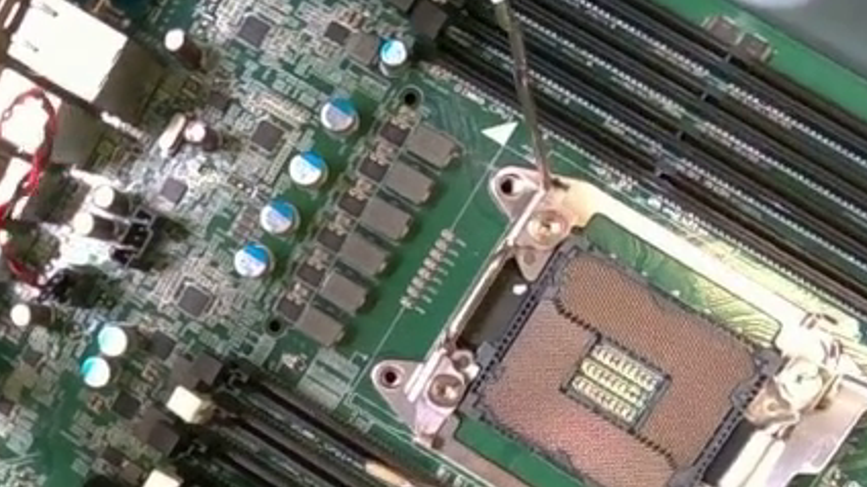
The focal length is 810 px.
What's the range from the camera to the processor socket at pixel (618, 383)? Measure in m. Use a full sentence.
The distance from the camera to the processor socket at pixel (618, 383) is 0.198m.

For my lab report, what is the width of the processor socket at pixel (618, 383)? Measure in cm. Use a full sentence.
In reality, the processor socket at pixel (618, 383) is 5.9cm wide.

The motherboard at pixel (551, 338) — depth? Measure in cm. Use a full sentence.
The camera is separated from the motherboard at pixel (551, 338) by 19.8cm.

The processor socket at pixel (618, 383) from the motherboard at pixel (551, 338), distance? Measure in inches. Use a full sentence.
Measured point to point, the processor socket at pixel (618, 383) and the motherboard at pixel (551, 338) are 0.8in apart.

